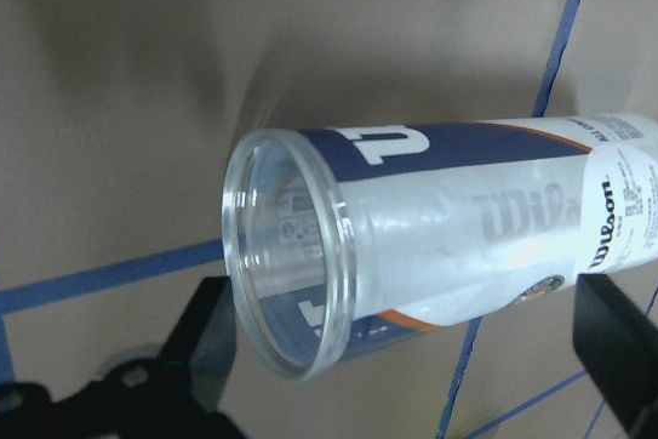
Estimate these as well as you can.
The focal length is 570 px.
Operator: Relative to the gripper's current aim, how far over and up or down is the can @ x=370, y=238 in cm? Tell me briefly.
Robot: 0.9 cm left and 1.4 cm up, roughly.
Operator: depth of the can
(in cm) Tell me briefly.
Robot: Approximately 15.5 cm.
